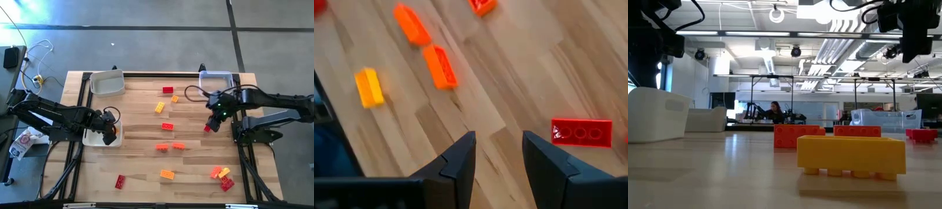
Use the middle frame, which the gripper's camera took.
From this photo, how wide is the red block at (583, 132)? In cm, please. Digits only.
3.1

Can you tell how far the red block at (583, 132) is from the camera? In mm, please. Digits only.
221

